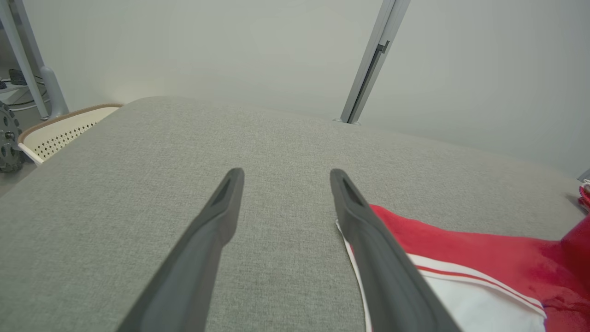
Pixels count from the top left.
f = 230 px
Relative to the camera, the spot at pixel [460, 51] sits at a depth of 635 millimetres.
The distance between the lens and the spot at pixel [381, 208] is 272 millimetres.
Of the spot at pixel [403, 145] and the spot at pixel [109, 212], the one nearer the lens is the spot at pixel [109, 212].
Measured from the camera, the spot at pixel [263, 213] is 242 millimetres away.
